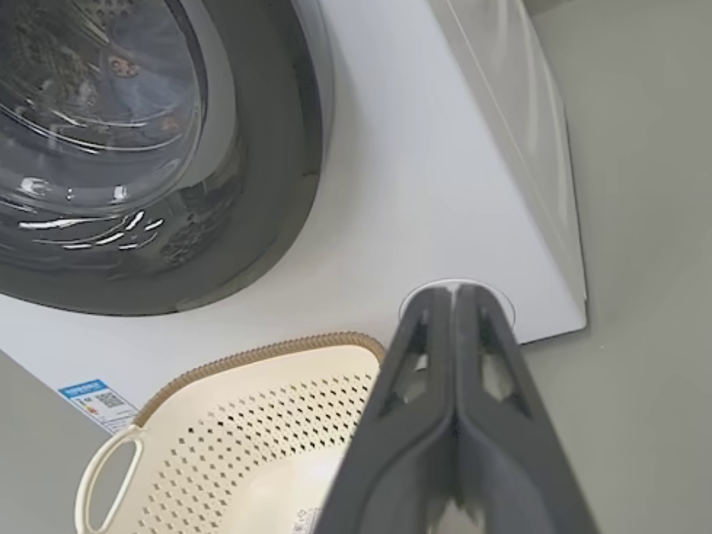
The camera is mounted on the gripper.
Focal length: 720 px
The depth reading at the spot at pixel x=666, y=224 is 67.3 centimetres.
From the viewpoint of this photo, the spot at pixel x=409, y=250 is 58.2 centimetres away.
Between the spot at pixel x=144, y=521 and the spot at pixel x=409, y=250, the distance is 32.8 centimetres.
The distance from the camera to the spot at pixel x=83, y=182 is 62.1 centimetres.
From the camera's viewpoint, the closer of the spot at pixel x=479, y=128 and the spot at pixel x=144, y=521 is the spot at pixel x=479, y=128.
